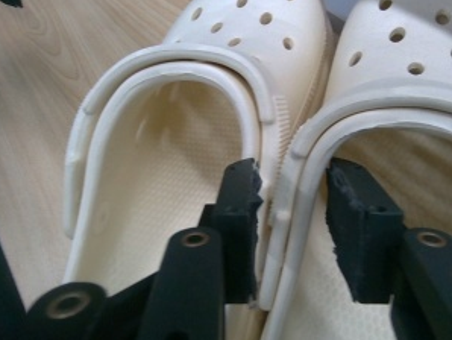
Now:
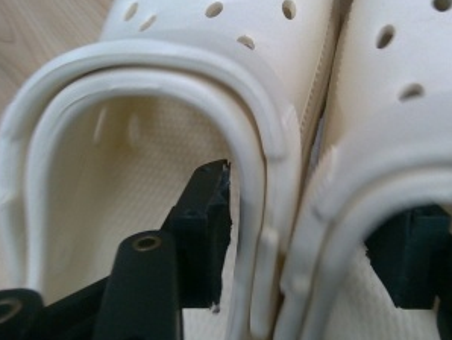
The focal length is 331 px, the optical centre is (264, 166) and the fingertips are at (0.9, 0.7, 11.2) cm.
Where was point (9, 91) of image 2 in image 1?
[69, 112]
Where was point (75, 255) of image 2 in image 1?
[110, 225]
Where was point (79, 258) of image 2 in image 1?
[112, 231]
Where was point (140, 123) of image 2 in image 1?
[170, 134]
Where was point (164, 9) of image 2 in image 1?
[200, 40]
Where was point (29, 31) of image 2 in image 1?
[91, 70]
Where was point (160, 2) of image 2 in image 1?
[197, 37]
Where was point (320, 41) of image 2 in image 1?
[313, 68]
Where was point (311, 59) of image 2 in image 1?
[305, 79]
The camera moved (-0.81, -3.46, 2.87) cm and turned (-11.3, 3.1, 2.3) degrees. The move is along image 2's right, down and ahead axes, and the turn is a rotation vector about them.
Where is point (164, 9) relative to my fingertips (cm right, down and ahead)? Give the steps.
Same point in image 1: (200, 40)
Lens distortion: small
With the camera's turn undone = (200, 40) rotated by (11.3, -3.1, -2.3) degrees = (166, -41)
Disparity in y = -41 - 9 = -50 px
Pixels from centre = -41 - 166 = -207 px
Depth = (focal length * move down - pixels from centre * move ahead) / disparity = (331 * (-3.46) - (-207) * 2.87) / (-50) = (-1145.26 - (-594.09)) / (-50) = -551.17 / (-50) = 11.0 cm
Right of the camera = (x - centre x) * depth / focal length = (164 - 264) * 11.0 / 331 = -3.3 cm
Down from the camera = (y - centre y) * depth / focal length = (9 - 166) * 11.0 / 331 = -5.2 cm
From the fingertips = (right, down, depth) - fingertips = (-3.3, -5.2, 11.0) - (0.9, 0.7, 11.2) = (-4.2, -5.9, -0.2) cm
Would closing now pinch that exact spot? no
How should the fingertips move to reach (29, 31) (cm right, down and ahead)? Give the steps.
Same point in image 1: (91, 70)
Lens distortion: small
With the camera's turn undone = (91, 70) rotated by (11.3, -3.1, -2.3) degrees = (46, -2)
Disparity in y = -2 - 31 = -33 px
Pixels from centre = -2 - 166 = -168 px
Depth = (focal length * move down - pixels from centre * move ahead) / disparity = (331 * (-3.46) - (-168) * 2.87) / (-33) = (-1145.26 - (-482.16)) / (-33) = -663.1 / (-33) = 20.1 cm
Right of the camera: about -14.4 cm
Down from the camera: about -8.4 cm
From the fingertips = (right, down, depth) - fingertips = (-14.4, -8.4, 20.1) - (0.9, 0.7, 11.2) = (-15.3, -9.1, 8.9) cm
Would closing now pinch that exact spot? no
